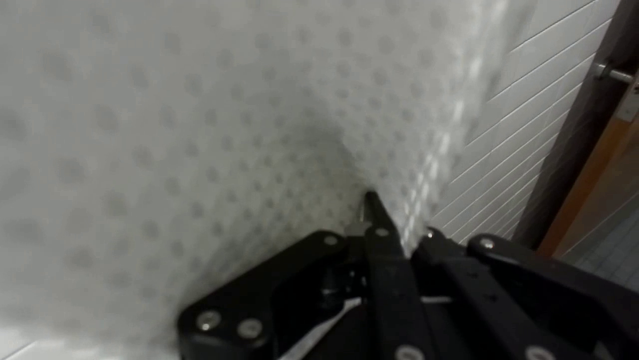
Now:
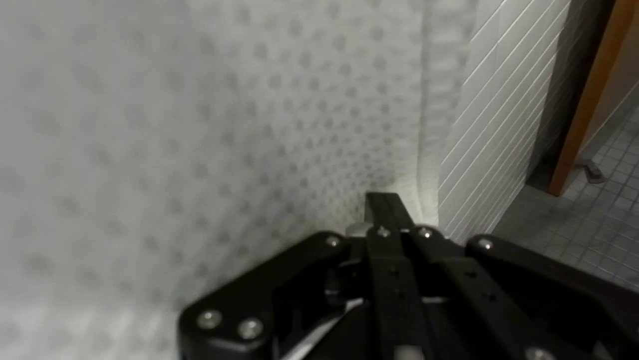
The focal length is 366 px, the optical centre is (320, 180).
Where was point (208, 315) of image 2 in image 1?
on the gripper
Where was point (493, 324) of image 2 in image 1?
on the gripper
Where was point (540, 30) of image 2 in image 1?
[530, 151]
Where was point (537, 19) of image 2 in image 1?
[529, 140]
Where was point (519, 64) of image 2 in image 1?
[507, 175]
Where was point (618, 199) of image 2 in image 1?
hidden
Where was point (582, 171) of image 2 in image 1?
hidden
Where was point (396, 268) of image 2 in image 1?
on the gripper
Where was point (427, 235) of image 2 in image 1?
on the gripper
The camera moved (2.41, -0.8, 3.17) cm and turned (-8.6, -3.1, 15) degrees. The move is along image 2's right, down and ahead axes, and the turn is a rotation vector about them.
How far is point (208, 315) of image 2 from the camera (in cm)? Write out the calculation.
Match in image 1: it moves with the camera, so can't triangulate
Estimated depth ≈ 8.7 cm
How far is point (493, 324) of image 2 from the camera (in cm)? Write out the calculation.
Match in image 1: it moves with the camera, so can't triangulate
Estimated depth ≈ 7.7 cm
